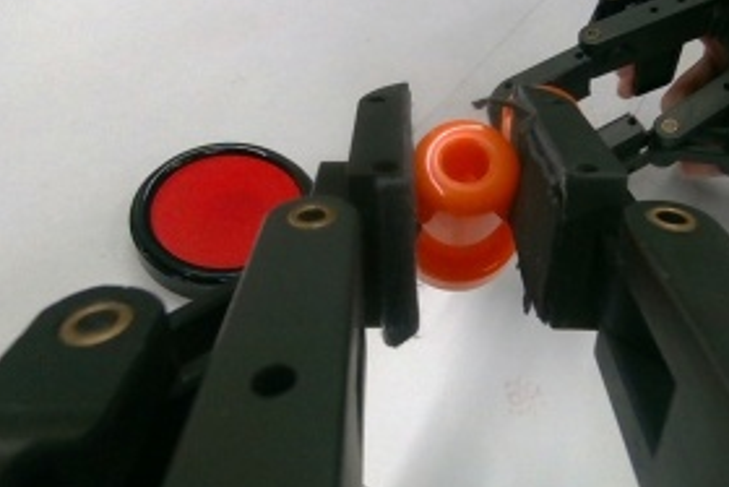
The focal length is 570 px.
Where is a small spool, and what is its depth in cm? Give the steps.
Pixel: (464, 157)
Edges: (467, 121), (467, 287)
Size in pixels = 287 - 121 = 166 px
Real size ≈ 3.1 cm
Depth = focal length × real size / size in pixels = 570 × 3.1 / 166 = 10.6 cm
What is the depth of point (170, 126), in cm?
25.0
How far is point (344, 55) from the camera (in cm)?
31.0
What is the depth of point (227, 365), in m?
0.052
